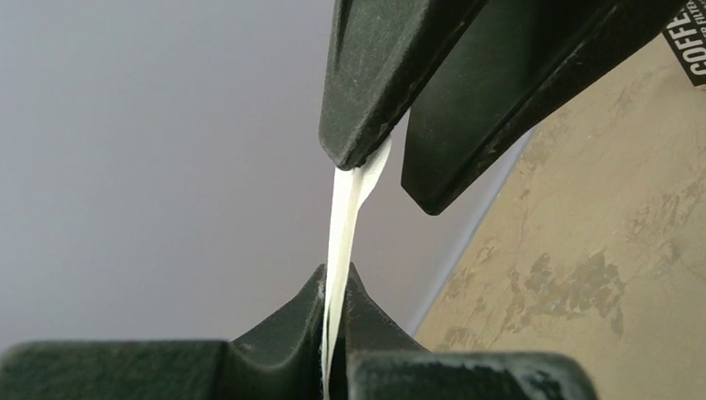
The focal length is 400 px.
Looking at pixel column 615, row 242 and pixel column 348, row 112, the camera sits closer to pixel column 348, row 112.
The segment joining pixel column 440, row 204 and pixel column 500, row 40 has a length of 4 centimetres.
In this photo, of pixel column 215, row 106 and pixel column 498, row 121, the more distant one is pixel column 215, row 106.
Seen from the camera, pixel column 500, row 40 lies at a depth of 9 centimetres.
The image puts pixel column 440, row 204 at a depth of 9 centimetres.
